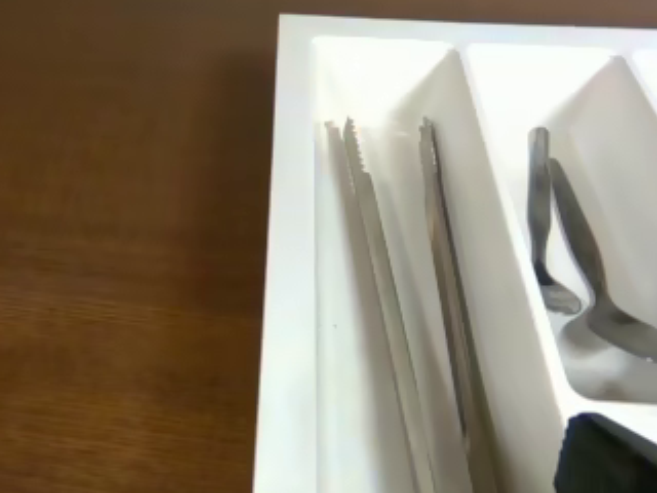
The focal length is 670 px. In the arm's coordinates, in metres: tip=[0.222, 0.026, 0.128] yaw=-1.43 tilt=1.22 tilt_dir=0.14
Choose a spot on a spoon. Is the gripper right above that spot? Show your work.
Spoon: pixel (612, 325)
Where the gripper would land: below the picture
Gap right in the picture: about 0.150 m
Gap up in the picture: about 0.114 m
Picture right, in the arm's axes = (cos(yaw), sin(yaw)) = (cos(-1.43), sin(-1.43)) = (0.140, -0.990)
Picture up, in the arm's axes = (-sin(yaw), cos(yaw)) = (0.990, 0.140)
Move = gap right * picture right + gap up * picture up = 0.150 * (0.140, -0.990) + 0.114 * (0.990, 0.140) = (0.134, -0.133) m
Goal = tip + move = (0.222, 0.026) + (0.134, -0.133) = (0.356, -0.107) m
Distance to move = sqrt(0.134^2 + (-0.133)^2) = 0.189 m
Lined up (within 0.02 m)? 0.189 >= 0.02, so no
